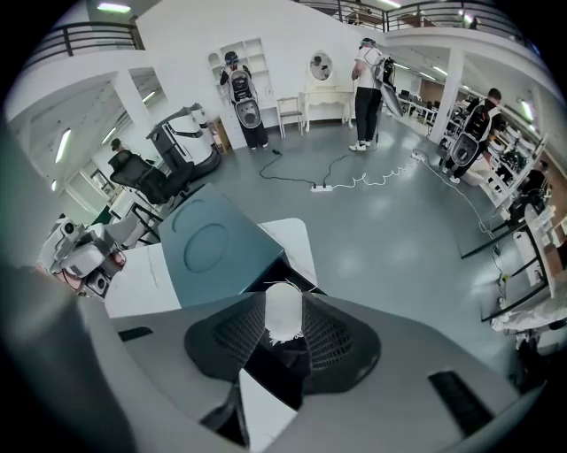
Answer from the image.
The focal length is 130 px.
**How far back from the lens is the lid near x=213, y=244?**
It's about 0.18 m away.

**How far back from the lens is the point at x=188, y=190?**
It's about 1.36 m away.

**How far back from the lens is the point at x=250, y=208?**
It's about 1.35 m away.

**How far back from the lens is the point at x=230, y=172?**
It's about 1.83 m away.

**How far back from the lens is the point at x=244, y=149?**
It's about 2.22 m away.

**How far back from the lens is the point at x=408, y=237?**
It's about 0.91 m away.

**Tell me the depth offset from the point at x=383, y=244 to the point at x=215, y=157.**
Estimated 1.00 m.

